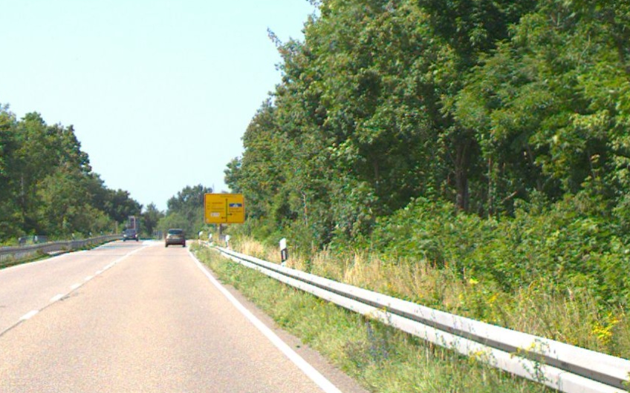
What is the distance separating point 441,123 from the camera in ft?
227

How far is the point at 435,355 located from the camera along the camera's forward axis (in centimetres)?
2330

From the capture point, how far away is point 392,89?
6565 centimetres

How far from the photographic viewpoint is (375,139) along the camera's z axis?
72.7 m

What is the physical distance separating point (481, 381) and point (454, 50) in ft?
146

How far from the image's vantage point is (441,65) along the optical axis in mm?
62820

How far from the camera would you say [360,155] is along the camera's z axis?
7339 cm

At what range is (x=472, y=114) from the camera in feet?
211

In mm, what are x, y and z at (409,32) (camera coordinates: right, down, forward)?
(2334, -4008, 63162)

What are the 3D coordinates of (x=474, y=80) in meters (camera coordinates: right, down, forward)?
(3.39, -2.46, 54.65)

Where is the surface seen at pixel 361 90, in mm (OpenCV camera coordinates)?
(1290, -2939, 71189)

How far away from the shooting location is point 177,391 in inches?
911

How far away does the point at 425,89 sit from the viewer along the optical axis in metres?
63.3
